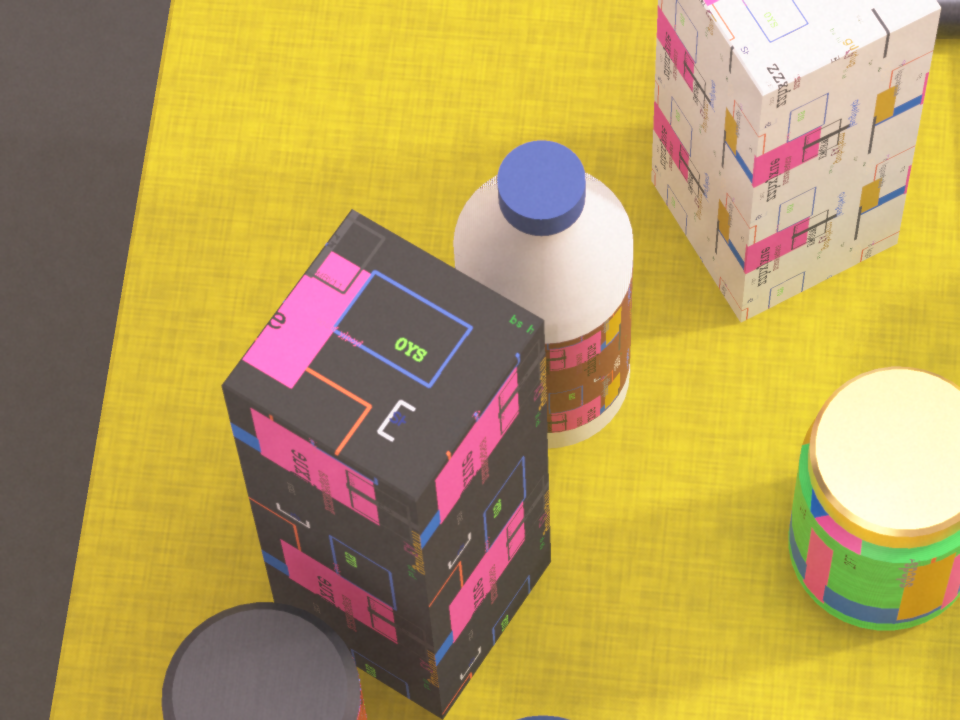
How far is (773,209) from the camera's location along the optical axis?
1.235 m

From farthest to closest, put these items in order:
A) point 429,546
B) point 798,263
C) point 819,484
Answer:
point 798,263
point 819,484
point 429,546

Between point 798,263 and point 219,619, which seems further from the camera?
point 798,263

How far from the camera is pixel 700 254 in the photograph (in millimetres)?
1321

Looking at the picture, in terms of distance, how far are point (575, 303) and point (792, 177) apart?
9.5cm

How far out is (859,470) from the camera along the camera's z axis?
1.184 metres

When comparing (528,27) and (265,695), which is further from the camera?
(528,27)

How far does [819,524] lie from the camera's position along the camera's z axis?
3.930 feet

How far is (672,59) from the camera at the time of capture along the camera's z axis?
1230 mm

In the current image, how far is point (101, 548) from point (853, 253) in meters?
0.307

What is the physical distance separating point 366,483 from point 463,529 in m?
0.068

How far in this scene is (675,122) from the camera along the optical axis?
1266 millimetres

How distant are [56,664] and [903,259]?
0.846m

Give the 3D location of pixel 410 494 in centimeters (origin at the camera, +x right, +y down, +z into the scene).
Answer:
(-2.1, 4.1, 105.6)

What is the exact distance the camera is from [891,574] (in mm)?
1202

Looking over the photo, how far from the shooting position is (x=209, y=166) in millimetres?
1348

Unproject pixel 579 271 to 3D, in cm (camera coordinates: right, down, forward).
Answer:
(3.4, -3.1, 118.3)

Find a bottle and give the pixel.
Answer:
(559,276)
